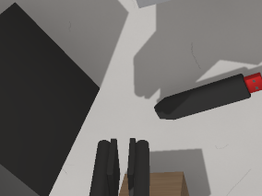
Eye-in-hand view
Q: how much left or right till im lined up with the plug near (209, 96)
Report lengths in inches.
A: Looks like 1.4in right.
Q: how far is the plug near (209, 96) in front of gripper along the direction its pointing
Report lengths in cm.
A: Close to 2.1cm.
